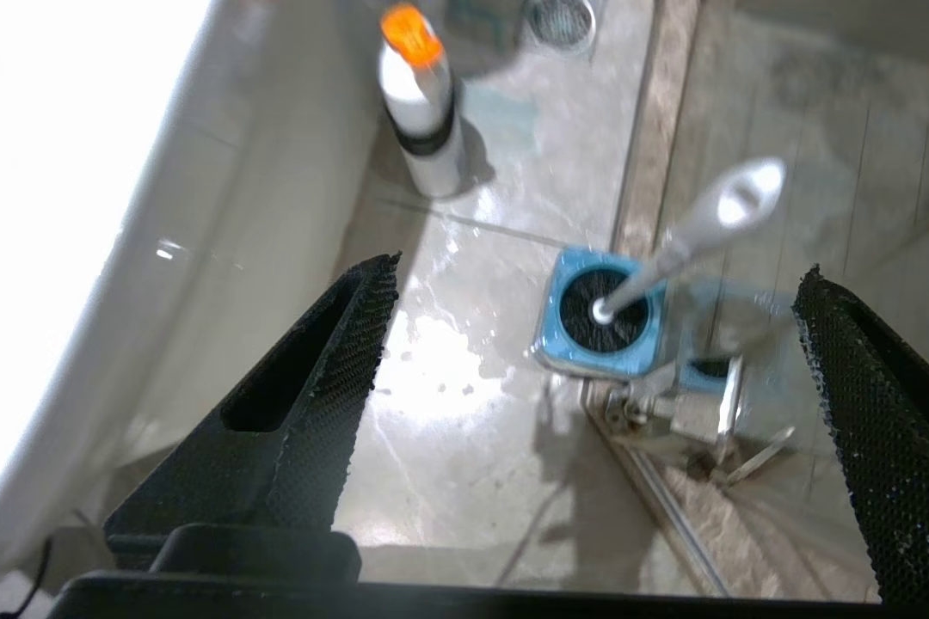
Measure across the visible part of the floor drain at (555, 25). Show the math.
Actual size ≈ 8.2 cm
Opposite edges: (531, 25), (594, 25)
Size in the image = 594 - 531 = 63 px
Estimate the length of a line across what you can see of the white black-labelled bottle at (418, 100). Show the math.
Actual size ≈ 5.8 cm
Opposite edges: (387, 108), (454, 92)
Size in the image = √((454 - 387)² + (108 - 92)²) = 69 px
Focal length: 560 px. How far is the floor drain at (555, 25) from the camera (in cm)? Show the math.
Distance = focal length · actual size / size in the image = 560 · 8.2 / 63 = 72.9 cm
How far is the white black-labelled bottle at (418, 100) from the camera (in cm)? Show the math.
Distance = focal length · actual size / size in the image = 560 · 5.8 / 69 = 47.1 cm
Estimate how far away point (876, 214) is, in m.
0.70
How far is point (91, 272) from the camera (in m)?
0.23
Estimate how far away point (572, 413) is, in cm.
65.3
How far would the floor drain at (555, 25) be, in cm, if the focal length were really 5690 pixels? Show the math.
Distance = focal length · actual size / size in the image = 5690 · 8.2 / 63 = 740.6 cm
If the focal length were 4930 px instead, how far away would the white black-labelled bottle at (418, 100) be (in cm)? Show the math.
Distance = focal length · actual size / size in the image = 4930 · 5.8 / 69 = 414.4 cm
